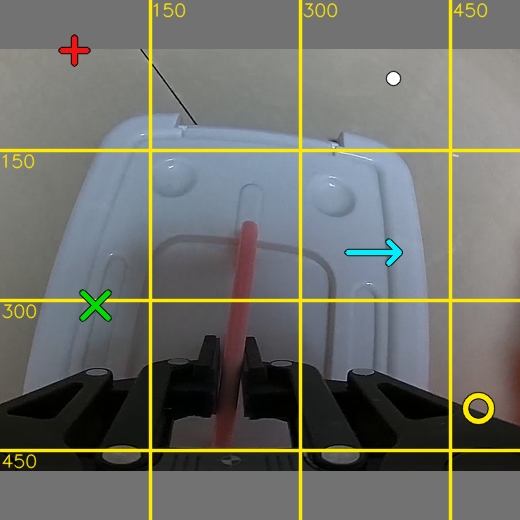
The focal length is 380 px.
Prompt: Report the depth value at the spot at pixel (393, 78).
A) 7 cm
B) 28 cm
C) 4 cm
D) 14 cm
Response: B

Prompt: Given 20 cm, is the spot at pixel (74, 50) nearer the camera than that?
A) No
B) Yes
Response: A

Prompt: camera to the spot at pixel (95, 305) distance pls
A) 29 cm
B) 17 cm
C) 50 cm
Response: B

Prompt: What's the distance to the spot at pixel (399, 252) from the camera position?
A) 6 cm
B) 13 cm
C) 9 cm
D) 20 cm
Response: D

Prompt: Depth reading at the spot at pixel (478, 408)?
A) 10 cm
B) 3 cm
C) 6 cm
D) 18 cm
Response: D

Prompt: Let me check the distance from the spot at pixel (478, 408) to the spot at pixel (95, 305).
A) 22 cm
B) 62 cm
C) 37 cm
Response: A

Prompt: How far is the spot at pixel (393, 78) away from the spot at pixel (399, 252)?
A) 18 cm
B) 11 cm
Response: A

